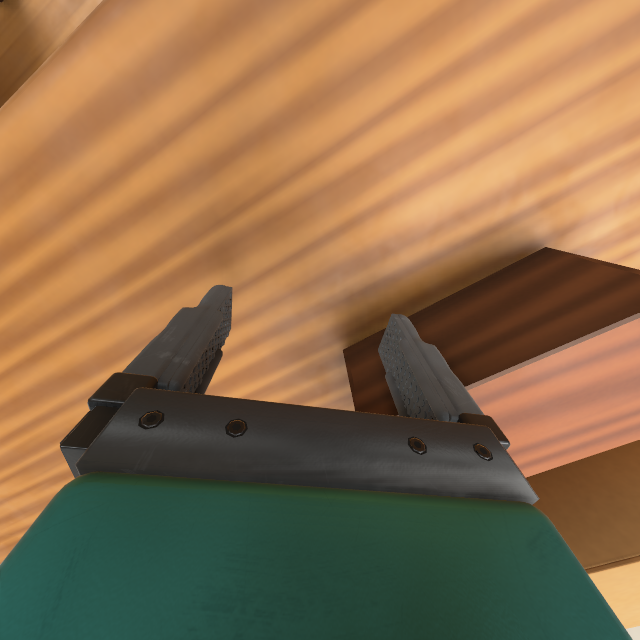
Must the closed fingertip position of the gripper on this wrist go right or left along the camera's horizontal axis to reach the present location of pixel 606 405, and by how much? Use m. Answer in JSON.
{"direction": "right", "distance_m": 0.166}

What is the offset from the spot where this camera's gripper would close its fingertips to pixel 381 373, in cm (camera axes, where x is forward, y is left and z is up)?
(1.2, -4.5, -3.4)

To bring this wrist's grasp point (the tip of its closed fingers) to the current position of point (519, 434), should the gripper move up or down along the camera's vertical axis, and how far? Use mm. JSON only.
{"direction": "down", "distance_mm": 67}

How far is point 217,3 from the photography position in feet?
0.394

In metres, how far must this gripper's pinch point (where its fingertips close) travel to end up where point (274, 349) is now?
0.067

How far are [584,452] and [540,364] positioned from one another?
0.090m

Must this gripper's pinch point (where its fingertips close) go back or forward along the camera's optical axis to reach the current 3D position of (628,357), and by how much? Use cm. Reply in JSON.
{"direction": "back", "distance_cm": 2.5}

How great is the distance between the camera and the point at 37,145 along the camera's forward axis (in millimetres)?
142

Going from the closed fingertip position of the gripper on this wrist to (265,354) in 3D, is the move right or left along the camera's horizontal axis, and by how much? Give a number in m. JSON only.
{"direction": "left", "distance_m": 0.039}

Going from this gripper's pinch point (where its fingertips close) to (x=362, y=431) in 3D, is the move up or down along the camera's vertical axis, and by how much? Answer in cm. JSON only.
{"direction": "down", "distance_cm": 2.7}

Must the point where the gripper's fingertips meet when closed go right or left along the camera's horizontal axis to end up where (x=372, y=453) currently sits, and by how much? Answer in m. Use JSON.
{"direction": "right", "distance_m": 0.017}

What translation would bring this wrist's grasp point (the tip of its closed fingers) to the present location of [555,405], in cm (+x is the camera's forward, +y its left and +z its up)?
(-1.1, -13.6, -4.7)

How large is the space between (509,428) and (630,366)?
0.213 ft

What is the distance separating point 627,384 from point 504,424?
0.211 feet

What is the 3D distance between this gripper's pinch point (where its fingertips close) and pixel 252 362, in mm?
85

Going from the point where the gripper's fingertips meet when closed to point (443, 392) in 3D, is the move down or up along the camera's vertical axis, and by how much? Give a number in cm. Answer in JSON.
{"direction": "down", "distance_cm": 2.7}

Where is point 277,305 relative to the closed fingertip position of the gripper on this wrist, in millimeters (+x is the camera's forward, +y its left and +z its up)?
(37, 26, 11)

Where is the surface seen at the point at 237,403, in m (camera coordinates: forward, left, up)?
(0.063, 0.020, -0.020)

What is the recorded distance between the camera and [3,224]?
15.9 cm

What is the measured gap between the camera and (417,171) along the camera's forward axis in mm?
154
